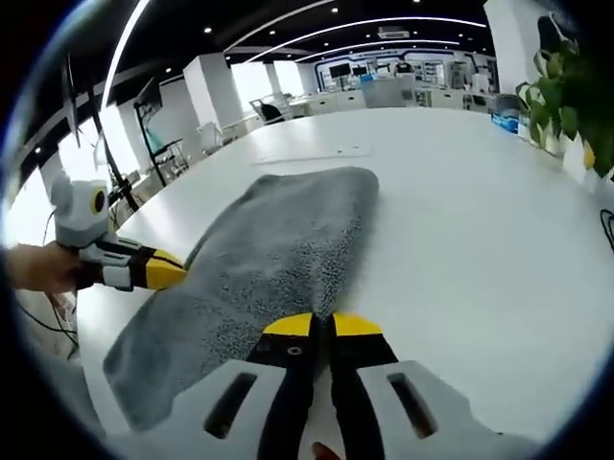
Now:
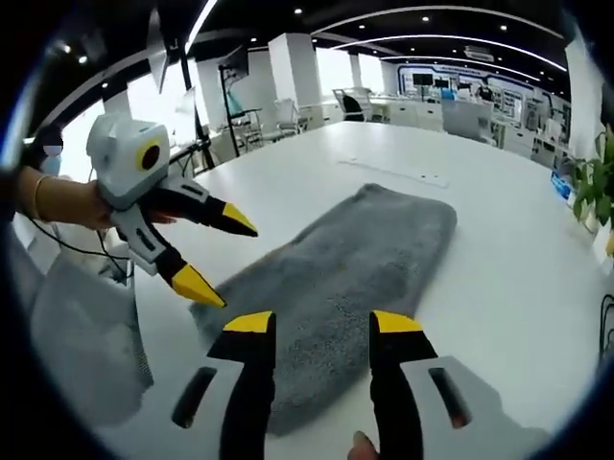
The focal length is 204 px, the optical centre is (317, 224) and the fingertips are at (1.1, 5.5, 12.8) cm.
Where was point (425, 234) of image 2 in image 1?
[335, 208]
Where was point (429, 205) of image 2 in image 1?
[335, 176]
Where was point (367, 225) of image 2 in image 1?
[264, 219]
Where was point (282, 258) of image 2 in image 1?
[175, 284]
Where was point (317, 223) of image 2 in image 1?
[207, 235]
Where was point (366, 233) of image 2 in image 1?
[264, 227]
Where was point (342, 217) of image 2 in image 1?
[232, 220]
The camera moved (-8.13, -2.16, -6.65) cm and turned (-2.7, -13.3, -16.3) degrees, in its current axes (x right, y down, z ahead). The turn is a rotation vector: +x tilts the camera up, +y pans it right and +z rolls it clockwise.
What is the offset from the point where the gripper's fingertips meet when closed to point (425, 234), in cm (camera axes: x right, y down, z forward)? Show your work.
In image 1: (335, 208)
Lens distortion: too large to triangulate
Depth ≈ 24.7 cm
Right of the camera ≈ 14.6 cm
Down from the camera ≈ 1.3 cm
Offset = (right, down, depth) - fingertips = (14.6, 1.3, 24.7) - (1.1, 5.5, 12.8) = (13.5, -4.2, 11.9) cm
Would the fingertips close on that exact spot? no
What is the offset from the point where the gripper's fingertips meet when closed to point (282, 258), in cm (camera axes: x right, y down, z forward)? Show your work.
In image 1: (175, 284)
Lens distortion: too large to triangulate
Depth ≈ 25.0 cm
Right of the camera = (x - centre x) · depth / focal length = (282 - 317) · 25.0 / 204 = -4.3 cm
Down from the camera = (y - centre y) · depth / focal length = (258 - 224) · 25.0 / 204 = 4.2 cm
Offset = (right, down, depth) - fingertips = (-4.3, 4.2, 25.0) - (1.1, 5.5, 12.8) = (-5.4, -1.3, 12.2) cm
Would the fingertips close on that exact spot? no
